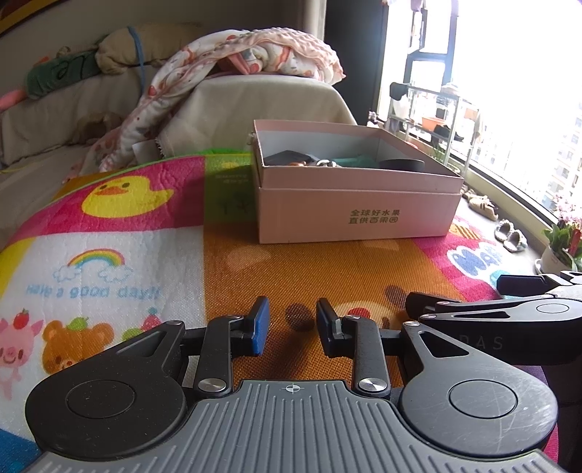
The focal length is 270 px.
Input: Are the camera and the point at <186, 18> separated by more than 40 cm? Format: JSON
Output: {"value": true}
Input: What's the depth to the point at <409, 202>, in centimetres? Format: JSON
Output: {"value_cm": 22.0}
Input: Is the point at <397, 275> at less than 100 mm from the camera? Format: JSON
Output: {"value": false}
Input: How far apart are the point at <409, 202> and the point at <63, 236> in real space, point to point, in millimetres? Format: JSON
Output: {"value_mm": 334}
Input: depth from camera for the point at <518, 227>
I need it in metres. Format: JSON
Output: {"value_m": 1.444}
